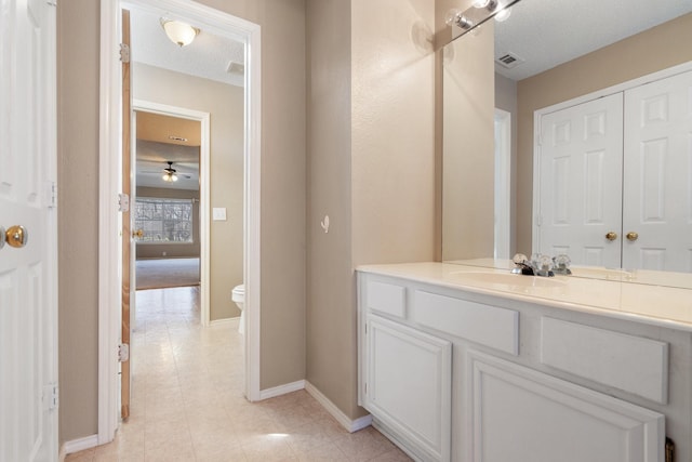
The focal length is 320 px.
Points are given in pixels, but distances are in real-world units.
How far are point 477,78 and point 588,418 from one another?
62.9 inches

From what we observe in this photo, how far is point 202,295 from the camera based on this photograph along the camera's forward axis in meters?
3.22

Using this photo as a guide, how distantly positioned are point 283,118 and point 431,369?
1577 mm

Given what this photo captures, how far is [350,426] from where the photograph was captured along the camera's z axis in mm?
1580

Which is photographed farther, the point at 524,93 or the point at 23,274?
the point at 524,93

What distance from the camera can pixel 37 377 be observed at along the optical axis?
3.67 feet

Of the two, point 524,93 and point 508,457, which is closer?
point 508,457

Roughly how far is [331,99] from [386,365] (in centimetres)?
136

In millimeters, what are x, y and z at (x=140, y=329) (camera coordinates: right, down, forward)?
(-1948, 930, 3070)

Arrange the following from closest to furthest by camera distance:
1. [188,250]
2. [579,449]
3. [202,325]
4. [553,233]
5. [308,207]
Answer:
[579,449], [553,233], [308,207], [202,325], [188,250]

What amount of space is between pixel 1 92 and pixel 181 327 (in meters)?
2.74

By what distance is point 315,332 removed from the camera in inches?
75.8

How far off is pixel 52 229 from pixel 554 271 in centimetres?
204

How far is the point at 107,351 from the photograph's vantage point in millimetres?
1511

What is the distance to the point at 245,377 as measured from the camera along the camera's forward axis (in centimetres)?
189

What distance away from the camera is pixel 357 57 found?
1.60 m

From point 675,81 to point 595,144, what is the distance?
0.93 ft

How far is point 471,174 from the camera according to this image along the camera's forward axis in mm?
1795

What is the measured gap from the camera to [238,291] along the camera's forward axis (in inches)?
114

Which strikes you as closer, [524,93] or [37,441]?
[37,441]

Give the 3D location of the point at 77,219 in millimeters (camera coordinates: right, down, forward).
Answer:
(-1227, -54, 1482)

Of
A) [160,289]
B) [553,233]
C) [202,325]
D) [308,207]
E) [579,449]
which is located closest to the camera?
[579,449]

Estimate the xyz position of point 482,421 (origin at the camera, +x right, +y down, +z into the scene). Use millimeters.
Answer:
(439, 611, 1043)
